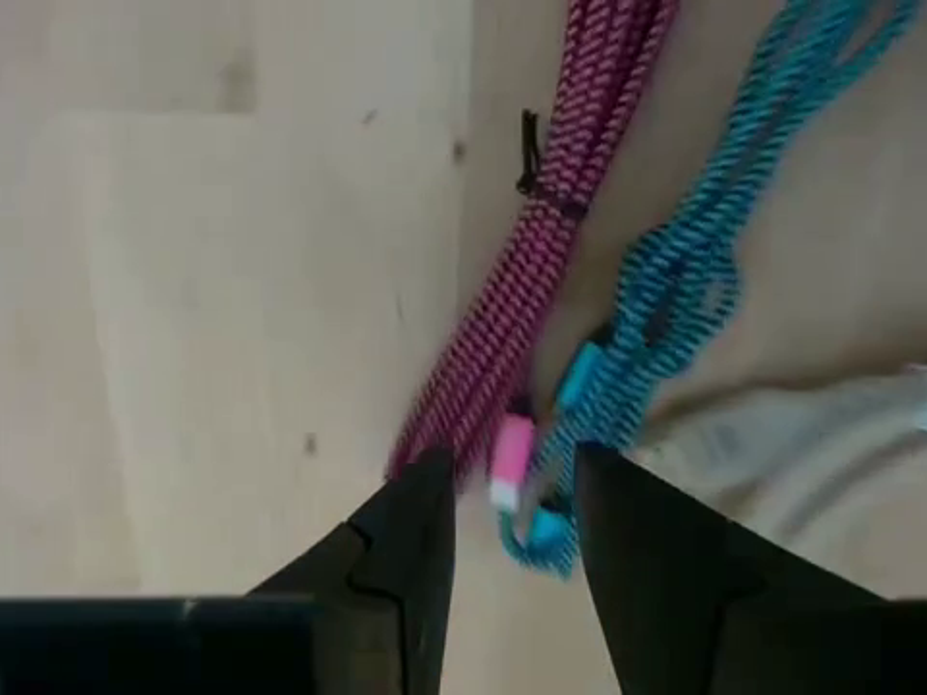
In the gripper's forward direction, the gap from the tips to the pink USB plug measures 4.4 centimetres.
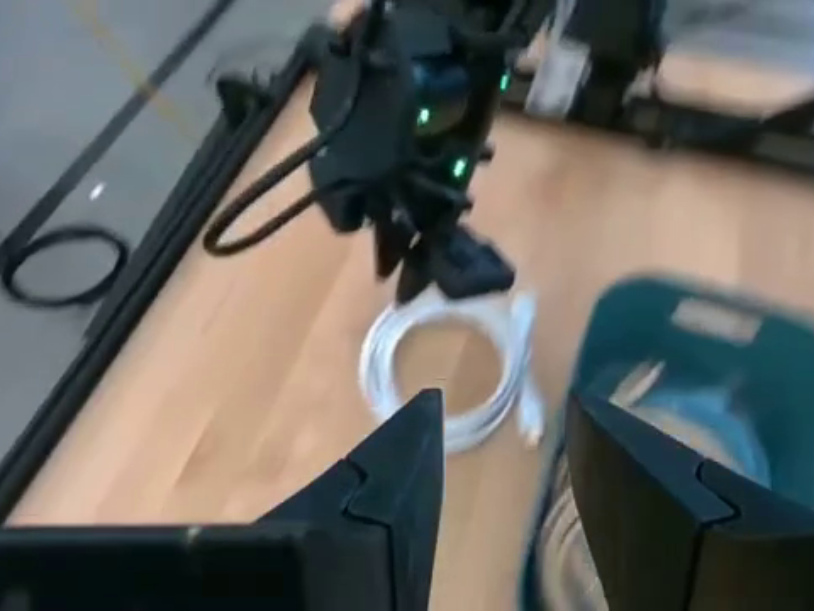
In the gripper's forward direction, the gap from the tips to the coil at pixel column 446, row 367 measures 35.3 centimetres.
